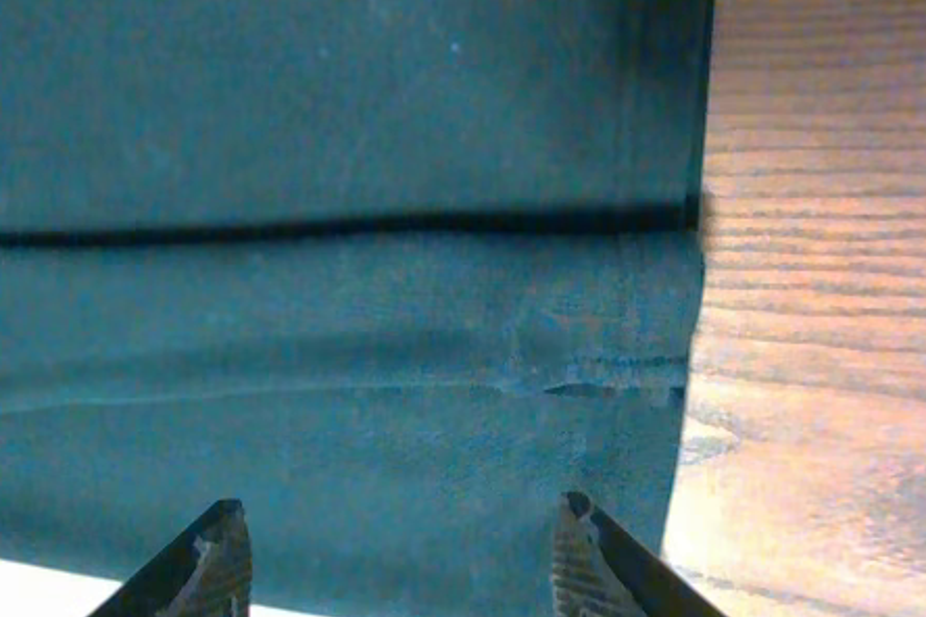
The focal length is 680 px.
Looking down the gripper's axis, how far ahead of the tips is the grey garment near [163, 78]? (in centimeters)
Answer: 14 cm
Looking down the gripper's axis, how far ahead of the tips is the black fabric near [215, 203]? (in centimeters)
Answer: 14 cm
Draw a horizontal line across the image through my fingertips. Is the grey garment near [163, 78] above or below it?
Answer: above
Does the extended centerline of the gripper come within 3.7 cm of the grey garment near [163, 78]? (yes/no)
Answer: no
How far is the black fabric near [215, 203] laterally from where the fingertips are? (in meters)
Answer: left: 0.06 m
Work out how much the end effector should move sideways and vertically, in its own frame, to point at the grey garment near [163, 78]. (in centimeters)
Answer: left: 7 cm, up: 5 cm
